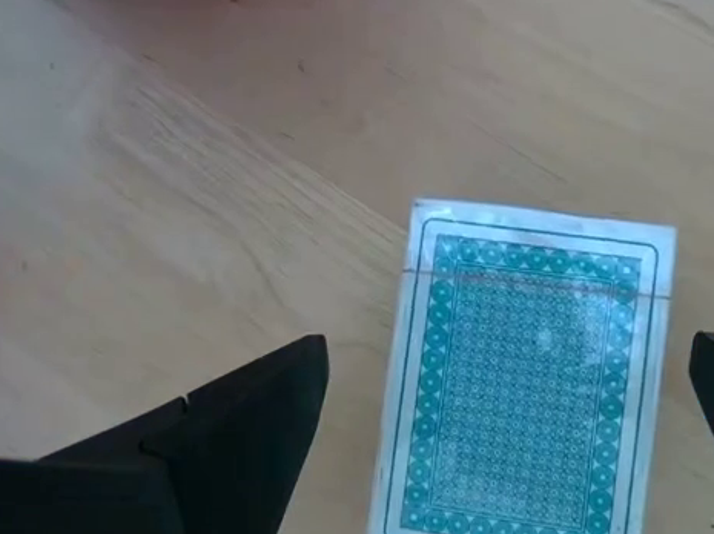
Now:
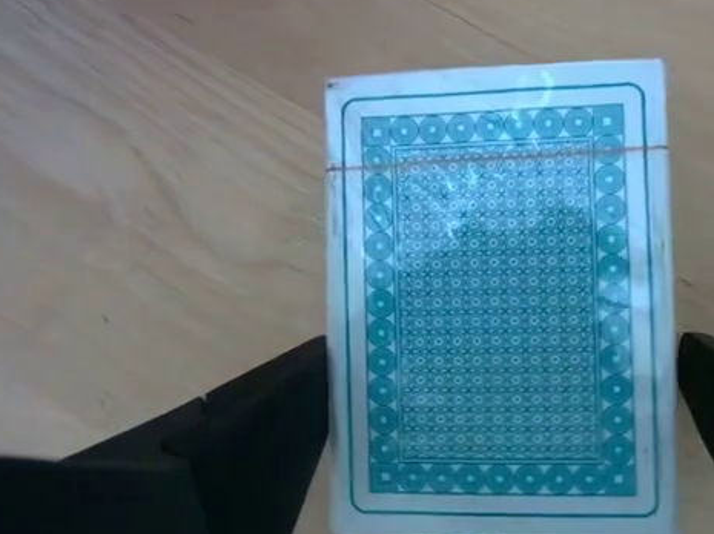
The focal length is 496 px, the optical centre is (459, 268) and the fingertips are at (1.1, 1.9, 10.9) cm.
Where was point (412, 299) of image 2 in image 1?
[455, 383]
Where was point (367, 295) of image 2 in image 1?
[421, 374]
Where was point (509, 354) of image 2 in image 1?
[525, 436]
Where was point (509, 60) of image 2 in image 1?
[556, 204]
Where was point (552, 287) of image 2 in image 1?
[565, 391]
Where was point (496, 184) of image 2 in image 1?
[534, 304]
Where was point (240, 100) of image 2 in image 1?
[334, 208]
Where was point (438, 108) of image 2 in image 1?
[498, 237]
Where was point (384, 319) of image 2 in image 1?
[431, 395]
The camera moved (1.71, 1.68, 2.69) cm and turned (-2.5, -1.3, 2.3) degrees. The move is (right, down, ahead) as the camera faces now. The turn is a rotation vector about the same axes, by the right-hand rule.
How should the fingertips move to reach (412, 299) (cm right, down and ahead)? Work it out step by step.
In image 1: (455, 383)
Lens distortion: small
Corrected for the turn = (455, 383) rotated by (2.5, 1.3, -2.3) degrees = (470, 360)
Parallax in y = 360 − 299 = 61 px
Pixels from centre = 360 − 268 = 92 px
Depth = (focal length × move down − pixels from centre × move ahead) / parallax = (496 × 1.68 − 92 × 2.69) / 61 = (833.28 − 247.48) / 61 = 585.8 / 61 = 9.6 cm
Right of the camera = (x − centre x) × depth / focal length = (412 − 459) × 9.6 / 496 = -0.9 cm
Down from the camera = (y − centre y) × depth / focal length = (299 − 268) × 9.6 / 496 = 0.6 cm
From the fingertips = (right, down, depth) − fingertips = (-0.9, 0.6, 9.6) − (1.1, 1.9, 10.9) = (-2.0, -1.3, -1.3) cm
Between the fingers? maybe
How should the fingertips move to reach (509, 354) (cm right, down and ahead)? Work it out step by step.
In image 1: (525, 436)
Lens distortion: small
Corrected for the turn = (525, 436) rotated by (2.5, 1.3, -2.3) degrees = (542, 410)
Parallax in y = 410 − 354 = 56 px
Pixels from centre = 410 − 268 = 142 px
Depth = (focal length × move down − pixels from centre × move ahead) / parallax = (496 × 1.68 − 142 × 2.69) / 56 = (833.28 − 381.98) / 56 = 451.3 / 56 = 8.1 cm
Right of the camera = (x − centre x) × depth / focal length = (509 − 459) × 8.1 / 496 = 0.8 cm
Down from the camera = (y − centre y) × depth / focal length = (354 − 268) × 8.1 / 496 = 1.4 cm
From the fingertips = (right, down, depth) − fingertips = (0.8, 1.4, 8.1) − (1.1, 1.9, 10.9) = (-0.3, -0.5, -2.8) cm
Between the fingers? maybe
